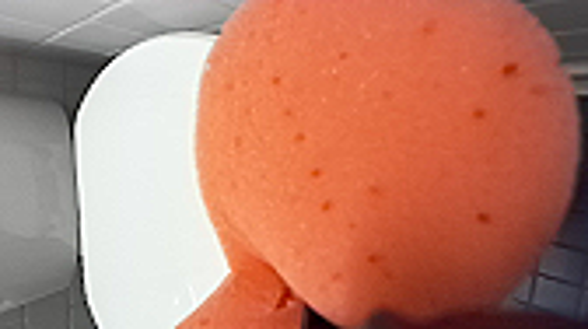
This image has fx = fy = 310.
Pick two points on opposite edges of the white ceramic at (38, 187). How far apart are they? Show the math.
Physical size ≈ 31.8 cm
Endpoints: (38, 103), (38, 295)
Size in pixels = 295 − 103 = 192 px
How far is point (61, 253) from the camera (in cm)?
50.5
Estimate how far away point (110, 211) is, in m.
0.399
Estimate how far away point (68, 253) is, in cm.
51.4
